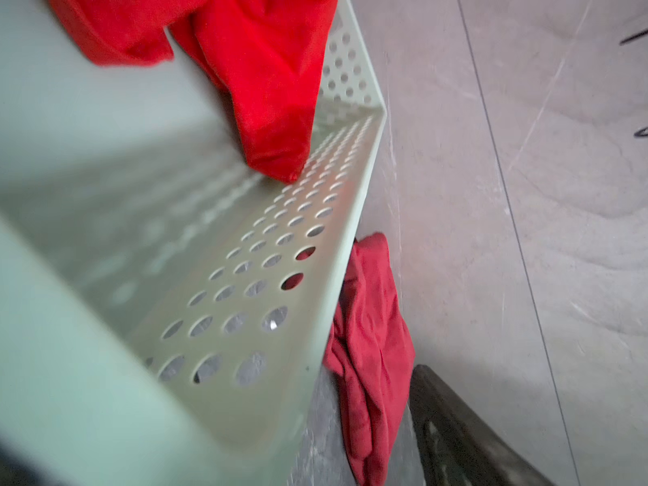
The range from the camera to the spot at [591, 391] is 14.7in.
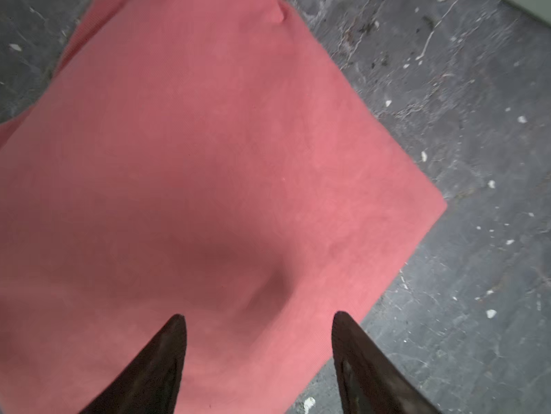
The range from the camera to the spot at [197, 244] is 4.9in.
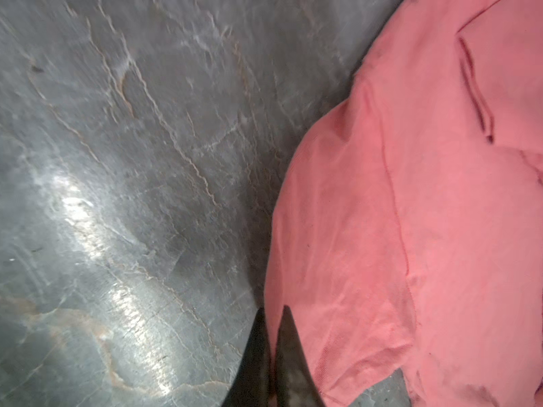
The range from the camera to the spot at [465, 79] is 6.4in.
